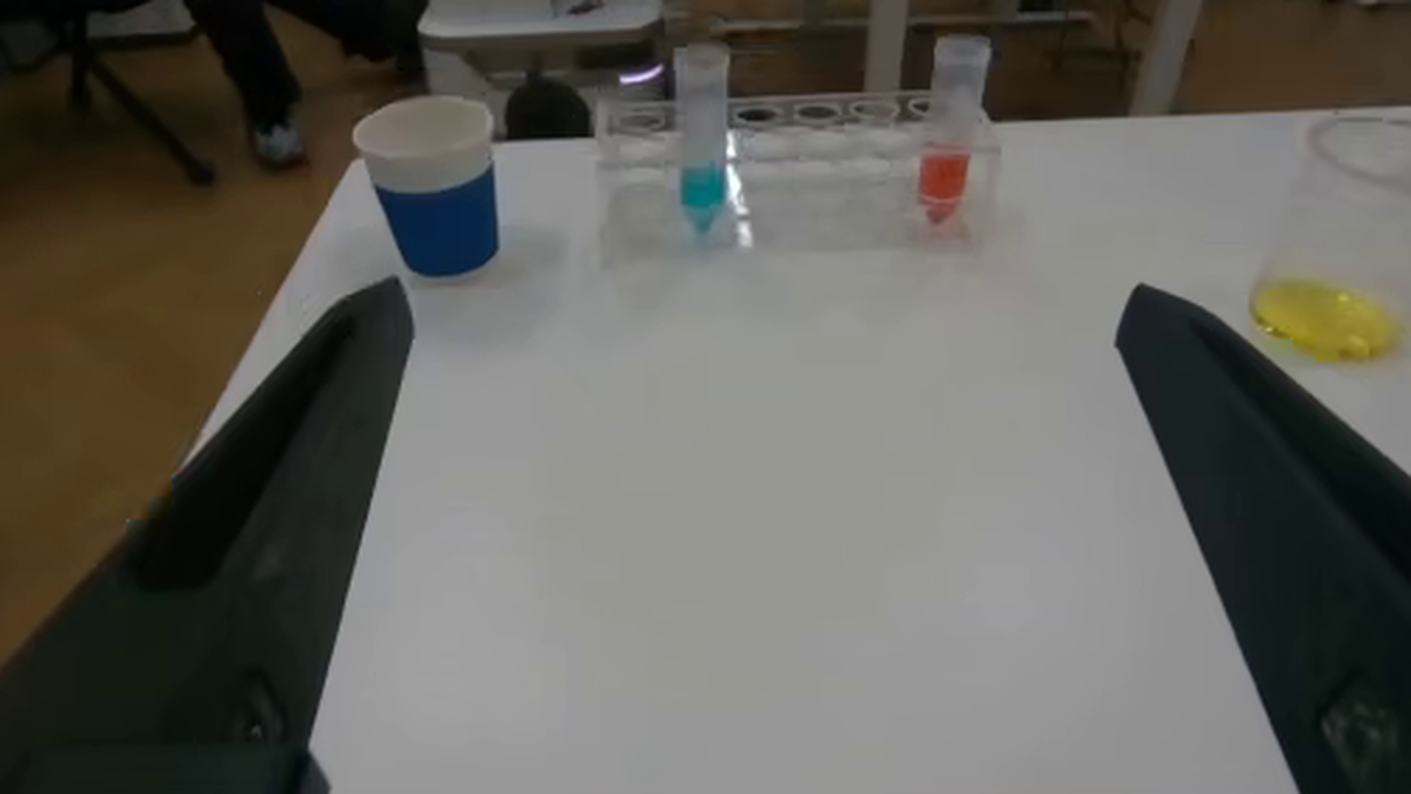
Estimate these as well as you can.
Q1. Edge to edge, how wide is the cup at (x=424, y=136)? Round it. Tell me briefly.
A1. I'd put it at 7 centimetres.

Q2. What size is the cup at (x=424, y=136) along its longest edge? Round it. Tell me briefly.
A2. About 11 centimetres.

